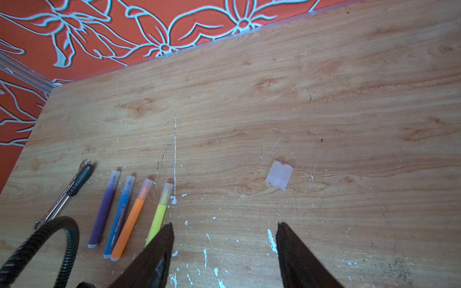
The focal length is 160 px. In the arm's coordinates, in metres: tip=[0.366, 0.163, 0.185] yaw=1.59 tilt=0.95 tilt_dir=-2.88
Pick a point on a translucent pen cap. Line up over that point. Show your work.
Translucent pen cap: pixel (148, 182)
Where the gripper would land: (260, 225)
Gap right in the picture ≈ -0.206 m
Gap up in the picture ≈ 0.070 m
Picture right, in the arm's axes = (cos(yaw), sin(yaw)) = (cos(1.59), sin(1.59)) = (-0.019, 1.000)
Picture up, in the arm's axes = (-sin(yaw), cos(yaw)) = (-1.000, -0.019)
Move = gap right · picture right + gap up · picture up = -0.206 · (-0.019, 1.000) + 0.070 · (-1.000, -0.019) = (-0.066, -0.207) m
Goal = tip + move = (0.366, 0.163) + (-0.066, -0.207) = (0.300, -0.044) m
Length of the move = √((-0.066)² + (-0.207)²) = 0.217 m
Already lined up (within 0.02 m)? 0.217 ≥ 0.02, so no
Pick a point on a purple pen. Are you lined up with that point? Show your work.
Purple pen: pixel (101, 217)
Where the gripper would land: (260, 225)
Gap right in the picture ≈ -0.303 m
Gap up in the picture ≈ 0.013 m
Picture right, in the arm's axes = (cos(yaw), sin(yaw)) = (cos(1.59), sin(1.59)) = (-0.019, 1.000)
Picture up, in the arm's axes = (-sin(yaw), cos(yaw)) = (-1.000, -0.019)
Move = gap right · picture right + gap up · picture up = -0.303 · (-0.019, 1.000) + 0.013 · (-1.000, -0.019) = (-0.007, -0.303) m
Goal = tip + move = (0.366, 0.163) + (-0.007, -0.303) = (0.359, -0.140) m
Length of the move = √((-0.007)² + (-0.303)²) = 0.303 m
Lined up (within 0.02 m)? 0.303 ≥ 0.02, so no
